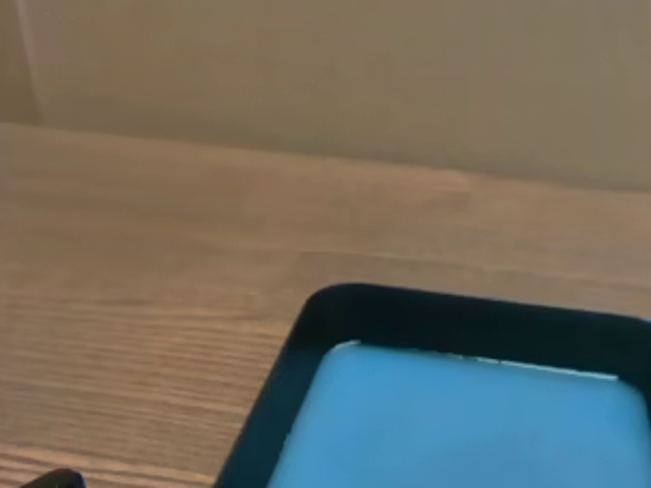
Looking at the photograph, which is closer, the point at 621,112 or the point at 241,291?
the point at 241,291

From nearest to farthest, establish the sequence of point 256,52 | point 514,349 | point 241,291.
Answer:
point 514,349
point 241,291
point 256,52

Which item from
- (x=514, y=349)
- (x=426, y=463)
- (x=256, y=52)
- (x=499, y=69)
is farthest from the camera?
(x=256, y=52)

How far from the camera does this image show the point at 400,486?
297mm

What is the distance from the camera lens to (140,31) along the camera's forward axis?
63.5cm

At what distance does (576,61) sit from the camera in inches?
21.21

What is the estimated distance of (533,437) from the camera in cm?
31.8

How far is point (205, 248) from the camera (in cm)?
49.6

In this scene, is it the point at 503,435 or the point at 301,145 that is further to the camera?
the point at 301,145

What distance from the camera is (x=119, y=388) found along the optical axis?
0.37 metres

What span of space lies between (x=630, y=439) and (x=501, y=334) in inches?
3.28

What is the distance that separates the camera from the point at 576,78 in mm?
545

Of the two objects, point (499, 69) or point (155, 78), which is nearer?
point (499, 69)

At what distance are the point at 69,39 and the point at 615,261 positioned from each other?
50.5cm

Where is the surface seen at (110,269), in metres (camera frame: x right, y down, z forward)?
(-0.135, 0.017, 0.473)

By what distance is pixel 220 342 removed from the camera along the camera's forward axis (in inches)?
15.78

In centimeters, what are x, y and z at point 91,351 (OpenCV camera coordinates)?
(-12.4, 5.8, 39.7)

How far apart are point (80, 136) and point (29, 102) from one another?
65 mm

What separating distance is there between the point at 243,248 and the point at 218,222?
0.04m

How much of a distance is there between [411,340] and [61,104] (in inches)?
18.42

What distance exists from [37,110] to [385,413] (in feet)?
1.69

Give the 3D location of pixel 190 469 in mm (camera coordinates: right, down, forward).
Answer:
(-59, 100, 319)

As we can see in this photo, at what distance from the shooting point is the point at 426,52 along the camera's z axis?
1.875 ft
